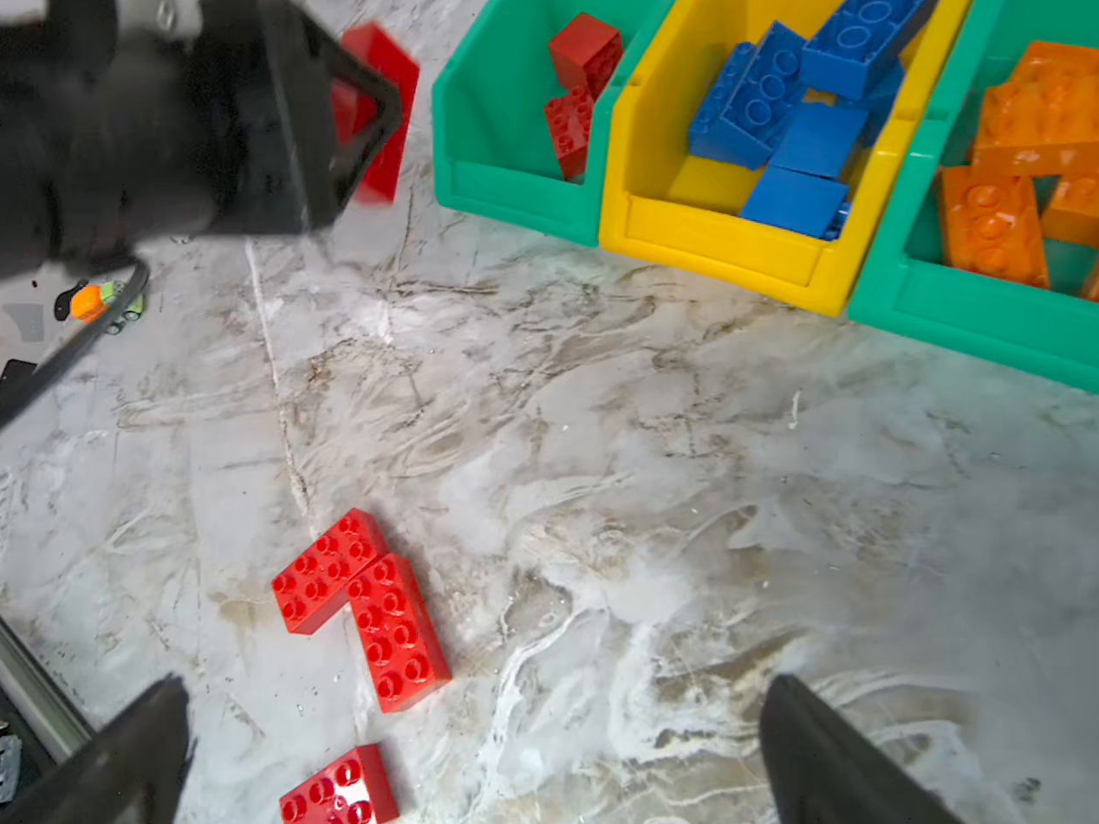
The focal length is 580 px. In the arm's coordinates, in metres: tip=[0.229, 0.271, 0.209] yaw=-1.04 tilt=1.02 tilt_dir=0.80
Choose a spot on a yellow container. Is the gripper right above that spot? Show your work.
Yellow container: pixel (711, 249)
Going straight down, the gripper lands at: (657, 719)
Error right in the picture ≈ 0.057 m
Error up in the picture ≈ 0.184 m
Picture right, in the arm's axes = (cos(yaw), sin(yaw)) = (cos(-1.04), sin(-1.04)) = (0.506, -0.862)
Picture up, in the arm's axes = (-sin(yaw), cos(yaw)) = (0.862, 0.506)
Move = error right × picture right + error up × picture up = 0.057 × (0.506, -0.862) + 0.184 × (0.862, 0.506) = (0.187, 0.044) m
Goal = tip + move = (0.229, 0.271) + (0.187, 0.044) = (0.416, 0.315) m
Length of the move = √(0.187² + 0.044²) = 0.192 m
Lined up (within 0.02 m)? 0.192 ≥ 0.02, so no
